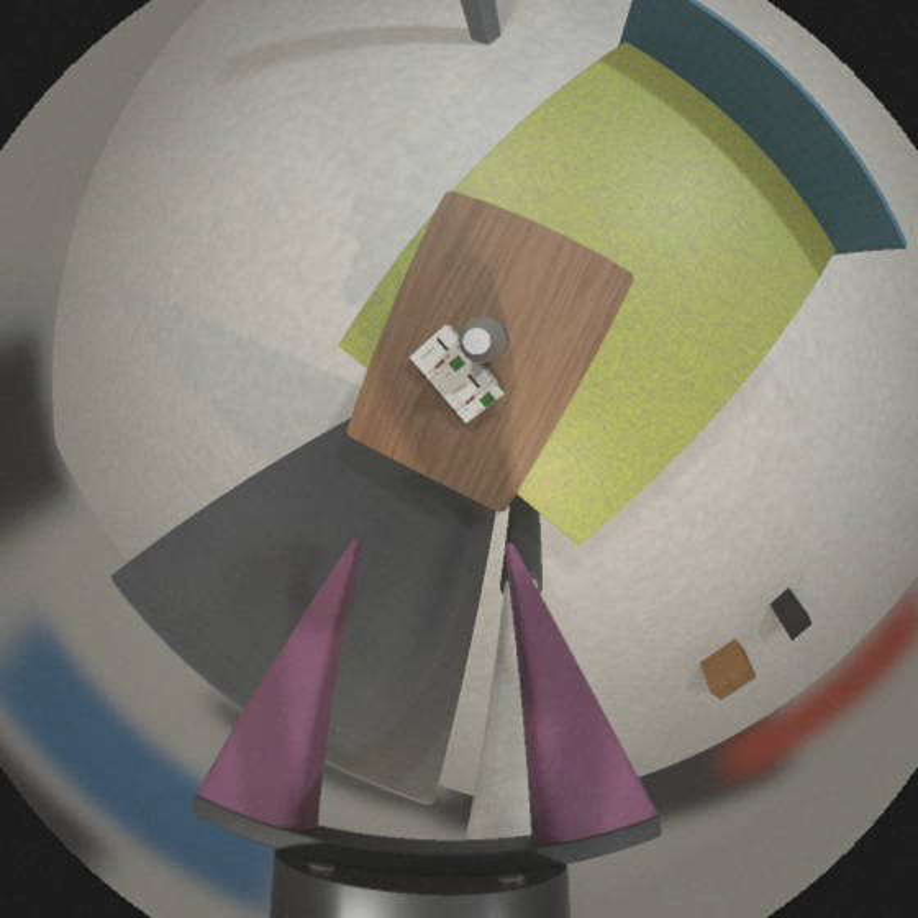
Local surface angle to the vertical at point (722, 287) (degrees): 90
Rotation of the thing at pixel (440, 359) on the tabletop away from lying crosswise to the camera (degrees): 49
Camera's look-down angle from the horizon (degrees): 66
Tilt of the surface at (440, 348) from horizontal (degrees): 0
